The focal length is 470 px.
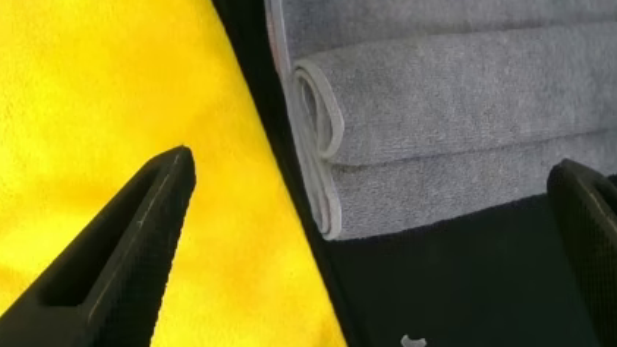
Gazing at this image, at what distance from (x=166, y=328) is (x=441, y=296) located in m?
0.151

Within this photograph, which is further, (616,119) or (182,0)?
(616,119)

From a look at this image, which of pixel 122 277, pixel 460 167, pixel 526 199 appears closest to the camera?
pixel 122 277

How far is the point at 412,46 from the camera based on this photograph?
235 mm

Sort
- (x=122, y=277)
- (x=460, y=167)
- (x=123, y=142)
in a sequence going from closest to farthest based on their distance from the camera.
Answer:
(x=122, y=277) → (x=123, y=142) → (x=460, y=167)

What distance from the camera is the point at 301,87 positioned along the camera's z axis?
0.223 metres

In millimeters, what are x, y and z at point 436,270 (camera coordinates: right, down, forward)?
(74, 56, 269)

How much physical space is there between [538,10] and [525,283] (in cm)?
17.0

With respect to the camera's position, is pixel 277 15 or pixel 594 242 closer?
pixel 594 242

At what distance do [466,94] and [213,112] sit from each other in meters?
0.127

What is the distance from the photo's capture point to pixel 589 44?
26.5cm

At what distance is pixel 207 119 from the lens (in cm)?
23.3

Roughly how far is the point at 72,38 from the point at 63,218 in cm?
8.1

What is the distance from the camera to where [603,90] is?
0.265m

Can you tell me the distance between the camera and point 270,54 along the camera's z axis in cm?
25.7

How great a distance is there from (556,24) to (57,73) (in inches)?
11.27

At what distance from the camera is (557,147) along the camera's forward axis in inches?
10.79

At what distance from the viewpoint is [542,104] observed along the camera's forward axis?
0.252 meters

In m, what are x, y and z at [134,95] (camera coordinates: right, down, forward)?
(-0.081, -0.036, 0.223)

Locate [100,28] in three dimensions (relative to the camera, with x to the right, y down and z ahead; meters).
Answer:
(-0.095, -0.066, 0.222)

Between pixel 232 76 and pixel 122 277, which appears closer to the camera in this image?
pixel 122 277

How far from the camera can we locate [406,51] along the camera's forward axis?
0.762 feet

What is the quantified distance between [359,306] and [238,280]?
0.070 meters
